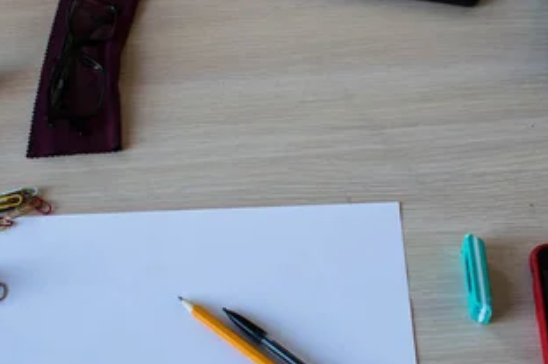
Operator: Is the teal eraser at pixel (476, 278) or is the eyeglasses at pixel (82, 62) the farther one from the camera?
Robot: The eyeglasses
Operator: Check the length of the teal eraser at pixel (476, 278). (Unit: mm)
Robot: 57 millimeters
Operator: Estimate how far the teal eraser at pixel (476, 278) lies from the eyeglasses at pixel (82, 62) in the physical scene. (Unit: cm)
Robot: 32.8 centimeters
